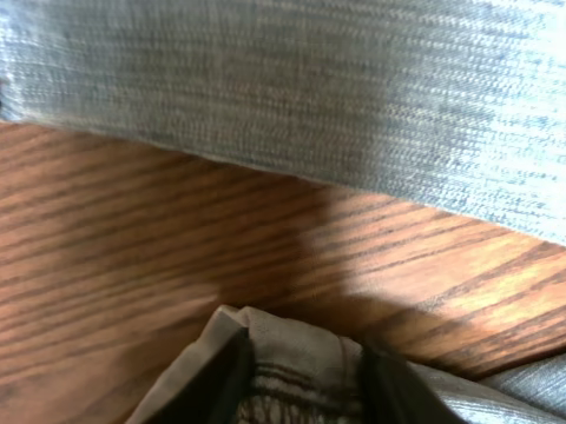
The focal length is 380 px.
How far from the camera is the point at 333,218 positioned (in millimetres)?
103

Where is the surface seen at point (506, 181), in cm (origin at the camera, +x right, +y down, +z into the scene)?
(5.8, -0.8, 9.5)

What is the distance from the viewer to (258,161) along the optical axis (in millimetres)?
97

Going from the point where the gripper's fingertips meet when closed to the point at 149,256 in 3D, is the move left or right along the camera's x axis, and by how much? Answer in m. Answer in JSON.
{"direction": "left", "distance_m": 0.043}

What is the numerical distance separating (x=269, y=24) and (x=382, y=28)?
2.5 centimetres

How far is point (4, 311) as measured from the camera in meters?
0.116

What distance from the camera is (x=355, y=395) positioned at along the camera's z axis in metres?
0.093

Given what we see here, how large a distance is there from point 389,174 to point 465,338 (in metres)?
0.060

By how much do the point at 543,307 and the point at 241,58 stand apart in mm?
111

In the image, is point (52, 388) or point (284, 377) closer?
point (284, 377)

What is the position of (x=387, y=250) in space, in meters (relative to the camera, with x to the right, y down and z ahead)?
(0.029, 0.011, 0.106)

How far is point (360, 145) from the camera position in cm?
9.3

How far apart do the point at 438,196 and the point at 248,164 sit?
5.0 centimetres

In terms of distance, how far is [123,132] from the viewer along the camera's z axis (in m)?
0.095

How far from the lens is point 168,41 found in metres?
0.087

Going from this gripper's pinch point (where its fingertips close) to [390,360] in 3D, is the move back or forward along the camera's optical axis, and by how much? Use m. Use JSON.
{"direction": "back", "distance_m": 0.021}

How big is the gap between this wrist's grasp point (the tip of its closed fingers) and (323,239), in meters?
0.029

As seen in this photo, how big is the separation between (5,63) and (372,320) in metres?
0.112

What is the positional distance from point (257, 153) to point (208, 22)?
1.22 inches

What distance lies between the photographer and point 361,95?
3.48 inches

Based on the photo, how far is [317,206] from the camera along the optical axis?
102mm

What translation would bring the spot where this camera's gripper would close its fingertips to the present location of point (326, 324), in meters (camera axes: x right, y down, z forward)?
(0.006, 0.000, 0.019)

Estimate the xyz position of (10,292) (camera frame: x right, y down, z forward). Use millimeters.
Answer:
(-77, 23, 114)
